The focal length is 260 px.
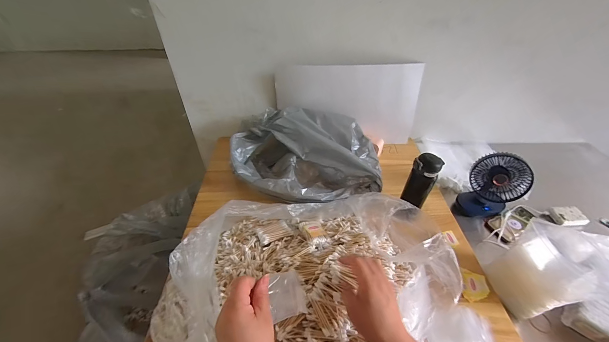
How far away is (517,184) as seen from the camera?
2.524 ft

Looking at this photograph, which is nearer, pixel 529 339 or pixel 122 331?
pixel 529 339

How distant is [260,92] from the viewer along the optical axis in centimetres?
90.5

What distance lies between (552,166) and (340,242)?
3.991 feet

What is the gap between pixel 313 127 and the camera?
0.805 metres

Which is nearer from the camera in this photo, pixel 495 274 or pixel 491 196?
pixel 495 274

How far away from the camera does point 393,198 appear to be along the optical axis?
574 mm

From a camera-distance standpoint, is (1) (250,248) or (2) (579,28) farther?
(2) (579,28)

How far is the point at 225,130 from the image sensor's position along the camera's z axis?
1003 mm

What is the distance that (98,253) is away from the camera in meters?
1.075

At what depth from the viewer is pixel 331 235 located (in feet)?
1.948

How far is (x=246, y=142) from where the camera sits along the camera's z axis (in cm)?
86.3

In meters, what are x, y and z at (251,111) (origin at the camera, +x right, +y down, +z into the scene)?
(-0.193, -0.219, 0.947)

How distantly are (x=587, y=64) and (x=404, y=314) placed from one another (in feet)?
4.349

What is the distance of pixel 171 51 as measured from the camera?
0.797m

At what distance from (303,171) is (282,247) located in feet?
0.970

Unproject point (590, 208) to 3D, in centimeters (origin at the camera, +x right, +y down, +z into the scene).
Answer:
(120.0, 15.8, 108.6)

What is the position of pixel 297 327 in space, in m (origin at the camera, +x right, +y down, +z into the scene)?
(-0.013, 0.273, 0.451)

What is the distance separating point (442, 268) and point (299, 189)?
1.285 ft

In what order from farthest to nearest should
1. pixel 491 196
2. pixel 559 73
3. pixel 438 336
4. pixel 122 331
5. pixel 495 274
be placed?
pixel 559 73 → pixel 491 196 → pixel 122 331 → pixel 495 274 → pixel 438 336

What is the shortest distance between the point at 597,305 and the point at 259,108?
3.403 ft

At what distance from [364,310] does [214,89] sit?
0.821 meters

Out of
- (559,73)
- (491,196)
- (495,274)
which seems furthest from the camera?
(559,73)
